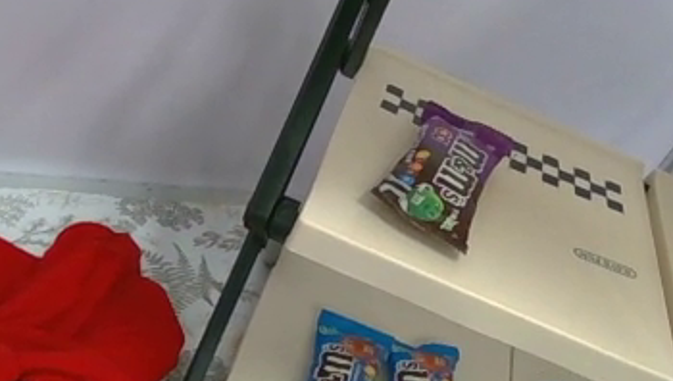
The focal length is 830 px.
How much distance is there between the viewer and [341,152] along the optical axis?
50.8cm

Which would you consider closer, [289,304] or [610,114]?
[289,304]

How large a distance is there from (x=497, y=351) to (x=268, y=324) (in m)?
0.215

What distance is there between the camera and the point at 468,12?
80.2 centimetres

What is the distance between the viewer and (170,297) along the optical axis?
64.7 cm

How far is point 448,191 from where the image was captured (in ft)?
1.598

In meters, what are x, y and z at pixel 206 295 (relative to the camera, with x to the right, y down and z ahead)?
(-0.111, 0.090, 0.700)

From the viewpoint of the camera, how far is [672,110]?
0.969 meters

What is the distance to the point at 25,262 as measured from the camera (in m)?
0.629

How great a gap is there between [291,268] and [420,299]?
11.24 inches

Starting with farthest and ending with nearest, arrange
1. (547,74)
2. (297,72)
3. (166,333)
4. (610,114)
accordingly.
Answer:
(610,114)
(547,74)
(297,72)
(166,333)

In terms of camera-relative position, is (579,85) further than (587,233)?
Yes

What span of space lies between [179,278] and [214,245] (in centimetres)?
5.8

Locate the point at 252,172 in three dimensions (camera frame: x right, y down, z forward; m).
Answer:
(-0.083, -0.016, 0.824)

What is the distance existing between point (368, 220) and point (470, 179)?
0.263 ft

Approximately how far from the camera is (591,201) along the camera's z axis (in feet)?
1.891

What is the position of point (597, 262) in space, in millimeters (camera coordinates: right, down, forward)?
(161, 46, 516)

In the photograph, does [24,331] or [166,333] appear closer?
[24,331]

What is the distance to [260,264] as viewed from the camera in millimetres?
744

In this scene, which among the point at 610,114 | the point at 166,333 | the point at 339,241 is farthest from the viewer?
the point at 610,114

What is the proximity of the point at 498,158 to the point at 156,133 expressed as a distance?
0.341m

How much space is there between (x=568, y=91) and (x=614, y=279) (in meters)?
0.434

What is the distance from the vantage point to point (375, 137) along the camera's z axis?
538mm
